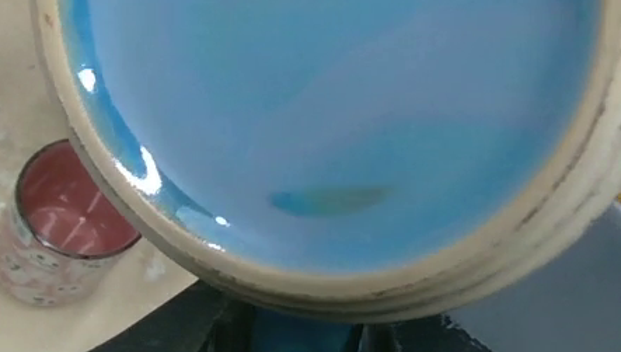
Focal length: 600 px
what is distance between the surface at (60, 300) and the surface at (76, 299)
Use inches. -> Looks like 0.7 in.
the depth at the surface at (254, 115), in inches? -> It's about 3.8 in away.
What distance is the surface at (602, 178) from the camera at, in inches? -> Depth: 2.8 in.
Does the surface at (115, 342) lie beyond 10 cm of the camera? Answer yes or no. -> no
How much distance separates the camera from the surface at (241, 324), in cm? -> Looks like 10.6 cm.
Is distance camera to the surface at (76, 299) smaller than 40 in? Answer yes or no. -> yes
